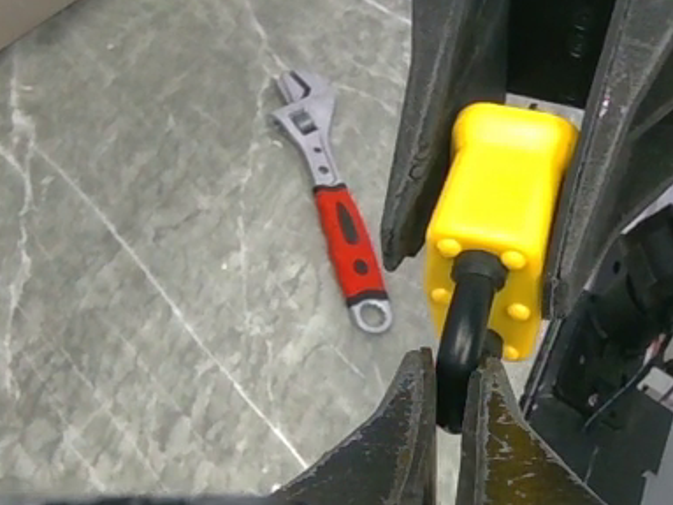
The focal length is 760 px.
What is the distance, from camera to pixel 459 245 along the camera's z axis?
0.470ft

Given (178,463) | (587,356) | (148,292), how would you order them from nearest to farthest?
(178,463) → (148,292) → (587,356)

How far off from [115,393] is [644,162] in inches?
17.02

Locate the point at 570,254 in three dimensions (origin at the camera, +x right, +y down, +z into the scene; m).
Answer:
(0.045, 0.000, 0.141)

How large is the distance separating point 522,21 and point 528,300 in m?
0.085

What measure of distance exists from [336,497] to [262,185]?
571mm

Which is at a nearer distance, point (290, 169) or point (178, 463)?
point (178, 463)

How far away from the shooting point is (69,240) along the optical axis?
0.578 meters

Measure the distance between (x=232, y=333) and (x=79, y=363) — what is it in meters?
0.099

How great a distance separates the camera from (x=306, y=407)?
0.553 meters

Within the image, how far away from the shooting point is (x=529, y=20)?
0.193m

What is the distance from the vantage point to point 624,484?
1.882 ft

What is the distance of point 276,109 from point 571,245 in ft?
1.804

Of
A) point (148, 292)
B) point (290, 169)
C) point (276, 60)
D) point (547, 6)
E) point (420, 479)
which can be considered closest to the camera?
point (420, 479)

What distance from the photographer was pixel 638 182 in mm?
170

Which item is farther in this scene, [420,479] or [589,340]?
[589,340]

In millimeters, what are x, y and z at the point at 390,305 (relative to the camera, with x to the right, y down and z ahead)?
(45, 42, 614)

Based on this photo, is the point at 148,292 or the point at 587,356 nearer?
the point at 148,292

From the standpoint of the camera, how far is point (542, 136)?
14.7 cm

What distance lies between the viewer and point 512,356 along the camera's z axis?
15.7cm

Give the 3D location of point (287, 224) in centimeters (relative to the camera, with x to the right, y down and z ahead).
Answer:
(-3.6, -2.2, 62.9)

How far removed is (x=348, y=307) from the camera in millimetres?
603

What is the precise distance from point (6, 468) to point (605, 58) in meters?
0.458
